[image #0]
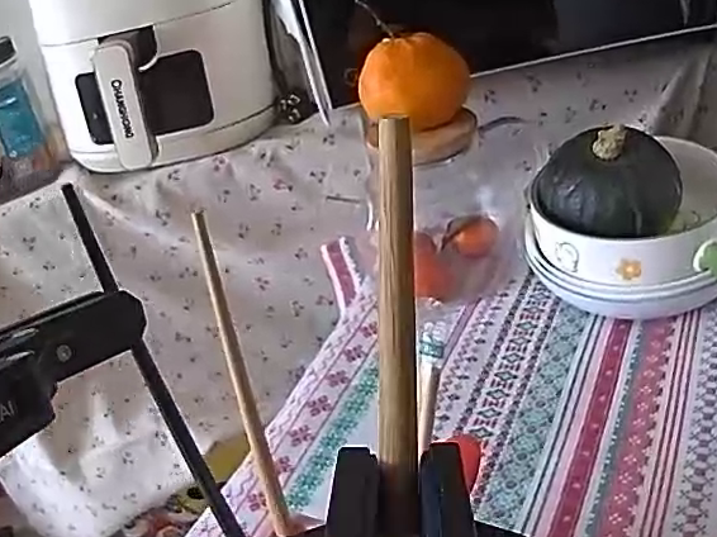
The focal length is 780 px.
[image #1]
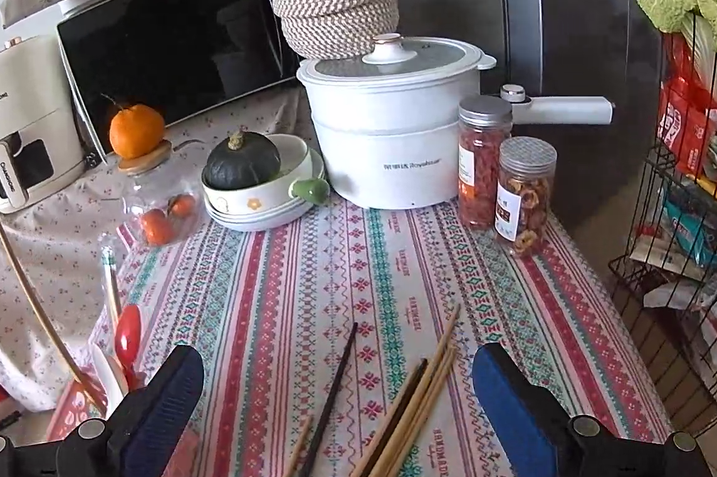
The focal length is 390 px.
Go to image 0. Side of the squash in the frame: right.
